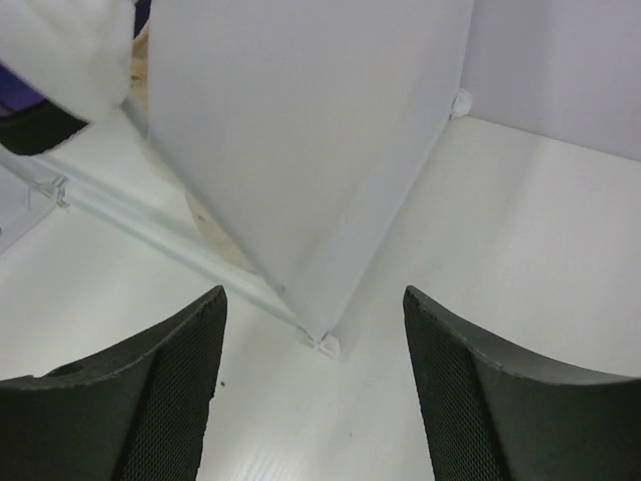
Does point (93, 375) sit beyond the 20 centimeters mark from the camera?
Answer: no
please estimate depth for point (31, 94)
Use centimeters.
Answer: Around 28.3 centimeters.
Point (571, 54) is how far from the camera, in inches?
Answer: Maybe 13.4 inches.
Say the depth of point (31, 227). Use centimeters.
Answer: The camera is 49.1 centimeters from point (31, 227).
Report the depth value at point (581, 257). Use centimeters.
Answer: The depth is 35.4 centimeters.
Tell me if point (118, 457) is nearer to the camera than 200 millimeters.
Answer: yes
